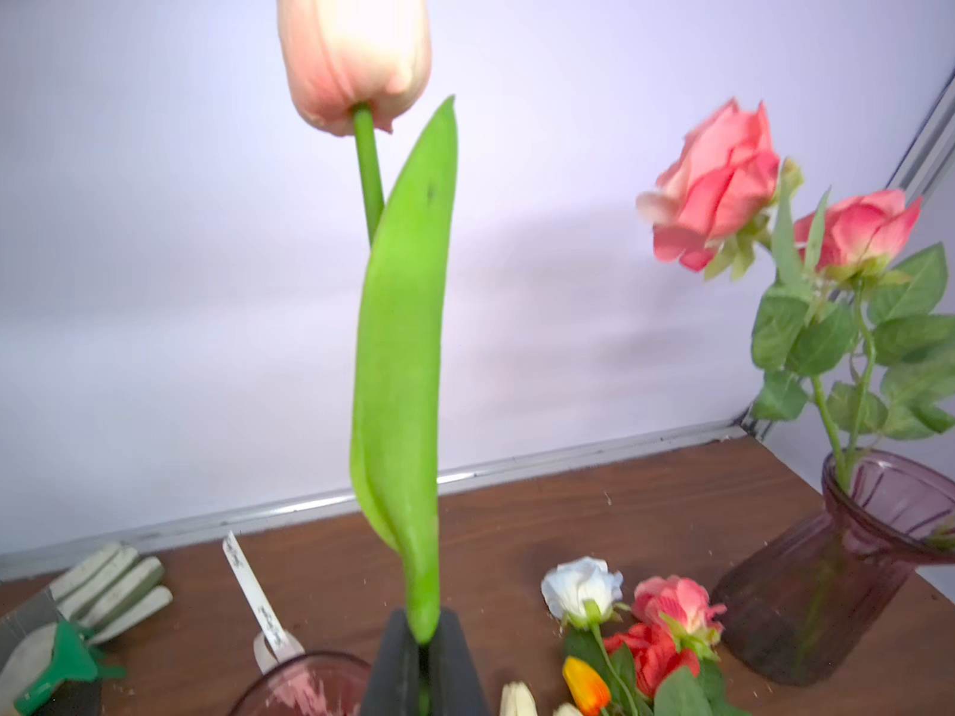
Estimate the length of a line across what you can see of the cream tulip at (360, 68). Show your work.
True size ≈ 2.8 cm
Edge pixels: (286, 68), (430, 68)
Size in the image = 430 - 286 = 144 px
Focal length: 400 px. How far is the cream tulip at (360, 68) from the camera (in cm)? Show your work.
Depth = focal length · true size / size in the image = 400 · 2.8 / 144 = 7.8 cm
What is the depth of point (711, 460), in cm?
62.4
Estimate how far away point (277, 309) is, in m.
0.403
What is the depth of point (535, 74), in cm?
33.3
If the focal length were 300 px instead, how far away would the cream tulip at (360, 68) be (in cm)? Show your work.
Depth = focal length · true size / size in the image = 300 · 2.8 / 144 = 5.8 cm
